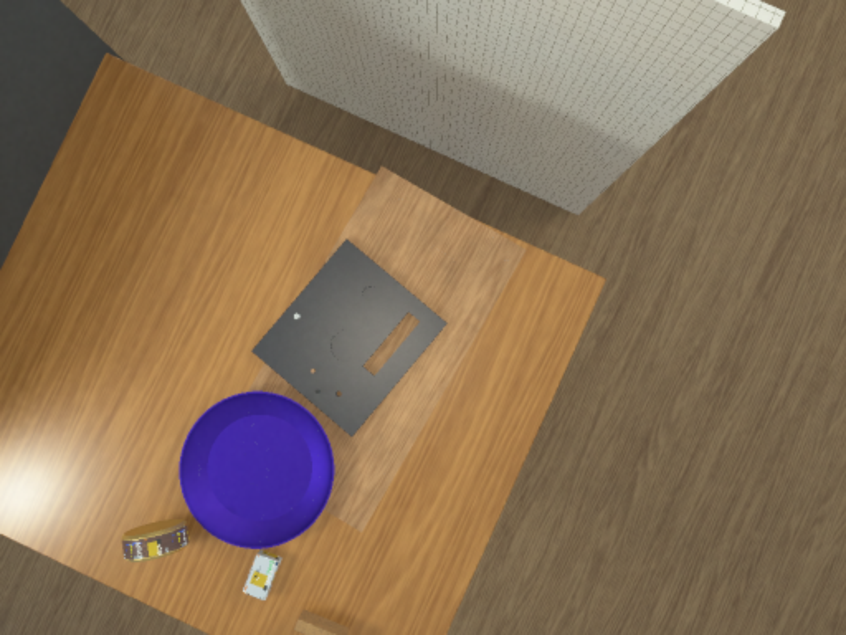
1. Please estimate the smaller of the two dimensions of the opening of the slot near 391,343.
22 millimeters
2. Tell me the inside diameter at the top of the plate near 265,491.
214 millimeters
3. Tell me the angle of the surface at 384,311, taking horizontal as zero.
0 deg
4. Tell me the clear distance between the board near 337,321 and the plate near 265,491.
17 millimeters
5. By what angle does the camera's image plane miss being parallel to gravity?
87 deg
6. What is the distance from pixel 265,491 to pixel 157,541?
153 millimeters
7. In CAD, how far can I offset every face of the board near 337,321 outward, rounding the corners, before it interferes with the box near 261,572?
199 millimeters
